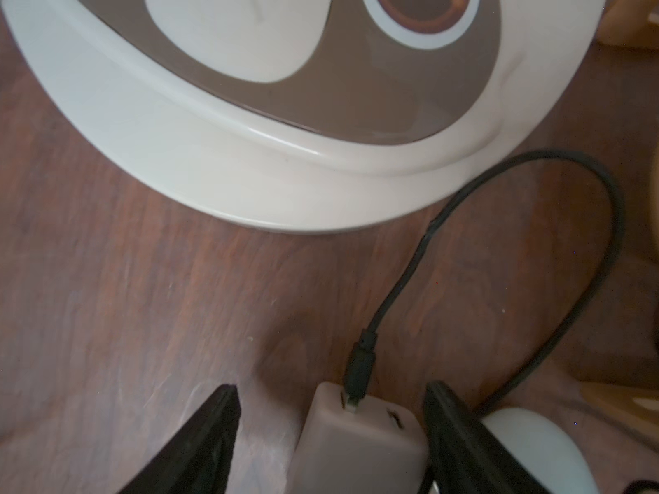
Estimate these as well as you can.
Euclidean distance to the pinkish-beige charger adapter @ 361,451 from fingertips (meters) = 0.016
